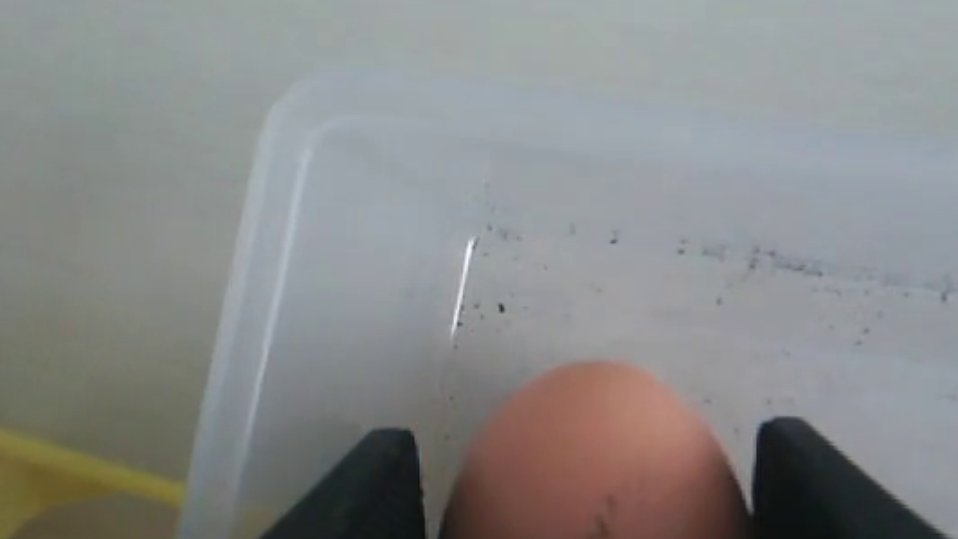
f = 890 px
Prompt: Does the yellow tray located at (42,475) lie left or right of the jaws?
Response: left

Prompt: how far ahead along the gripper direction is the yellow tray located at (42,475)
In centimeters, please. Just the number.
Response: 0.9

